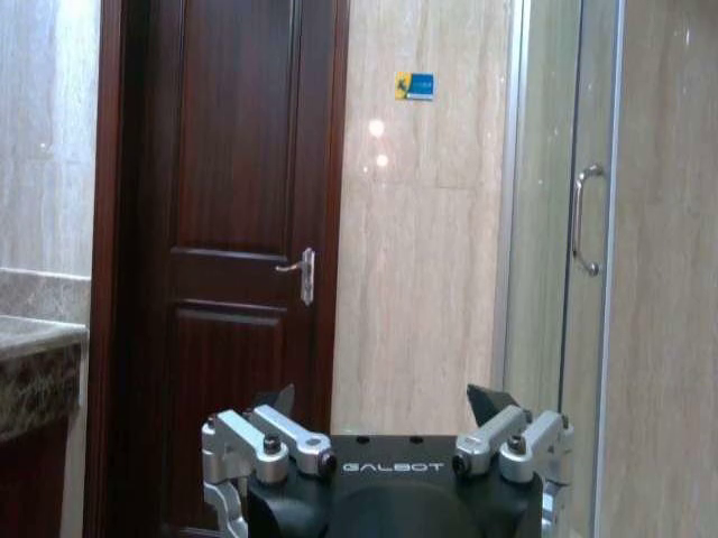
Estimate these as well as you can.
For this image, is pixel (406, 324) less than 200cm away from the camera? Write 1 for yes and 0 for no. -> 1
